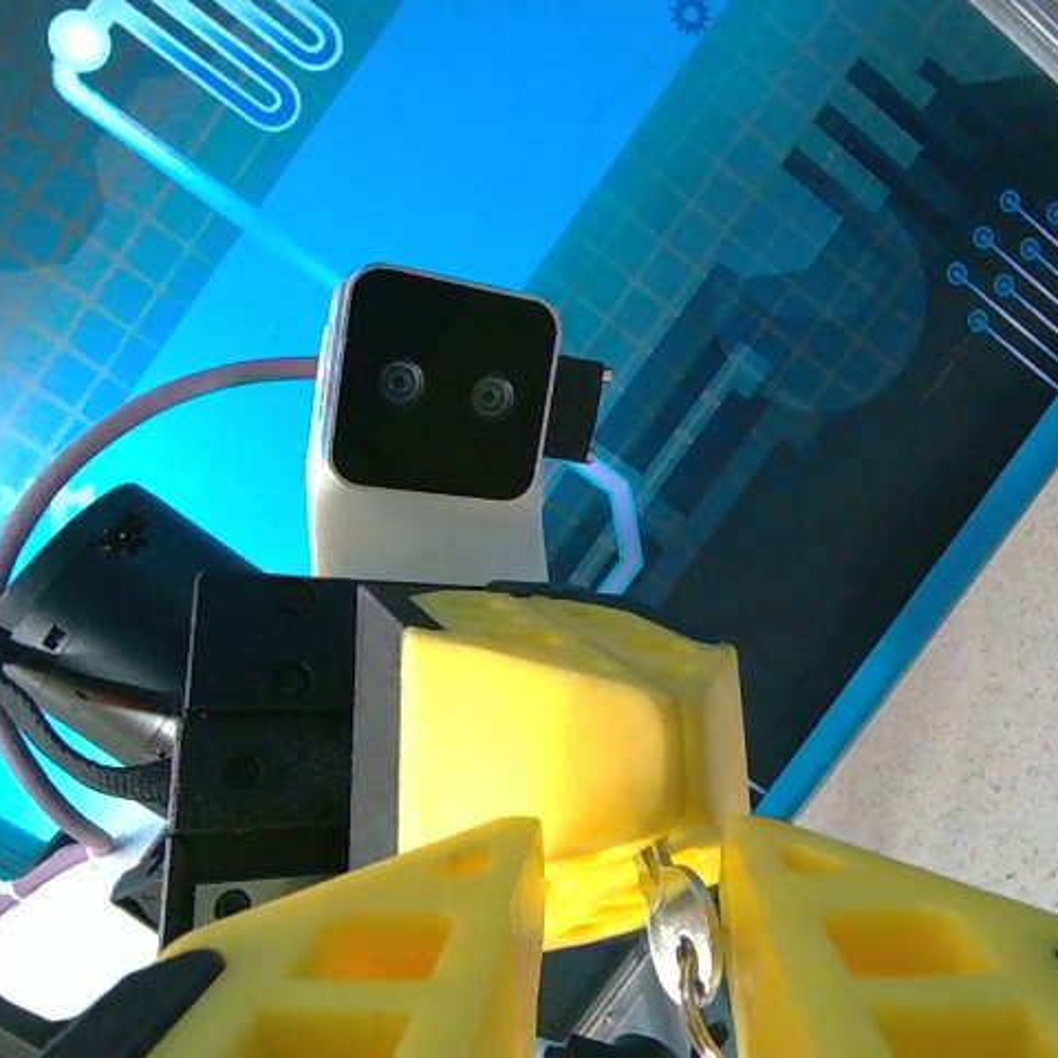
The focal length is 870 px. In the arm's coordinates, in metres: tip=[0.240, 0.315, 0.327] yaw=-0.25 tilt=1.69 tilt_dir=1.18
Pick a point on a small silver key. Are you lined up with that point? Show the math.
Small silver key: pixel (679, 926)
Spot straight below the gripper: (630, 858)
Offset right in the image ~ -0.003 m
Offset up in the image ~ -0.001 m
Image right, in the arm's axes = (cos(yaw), sin(yaw)) = (cos(-0.25), sin(-0.25)) = (0.969, -0.247)
Image up, in the arm's axes = (-sin(yaw), cos(yaw)) = (0.247, 0.969)
Move = offset right * image right + offset up * image up = -0.003 * (0.969, -0.247) + (-0.001) * (0.247, 0.969) = (-0.003, 0.000) m
Goal = tip + move = (0.240, 0.315) + (-0.003, 0.000) = (0.237, 0.315) m
Distance to move = sqrt((-0.003)**2 + 0.000**2) = 0.003 m
Lined up (within 0.02 m)? 0.003 < 0.02, so yes
